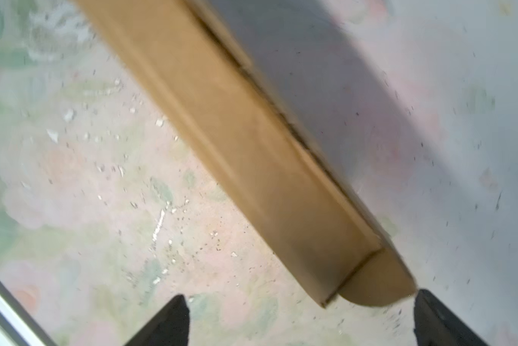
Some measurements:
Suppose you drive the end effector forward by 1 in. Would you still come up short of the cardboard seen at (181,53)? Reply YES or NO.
YES.
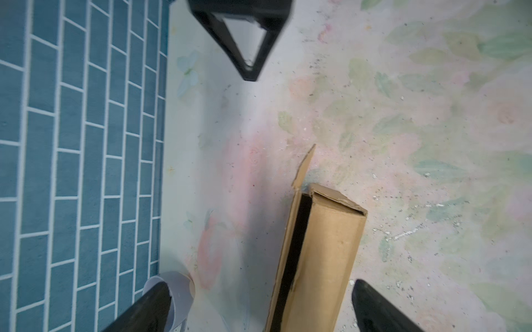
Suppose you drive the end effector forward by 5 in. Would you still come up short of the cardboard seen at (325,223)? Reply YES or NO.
NO.
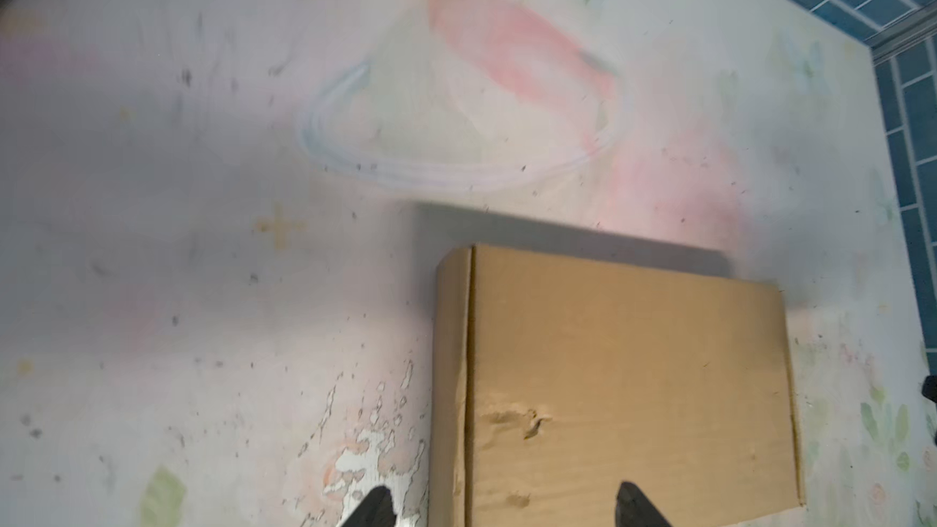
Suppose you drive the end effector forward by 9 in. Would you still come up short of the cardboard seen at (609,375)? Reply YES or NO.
NO.
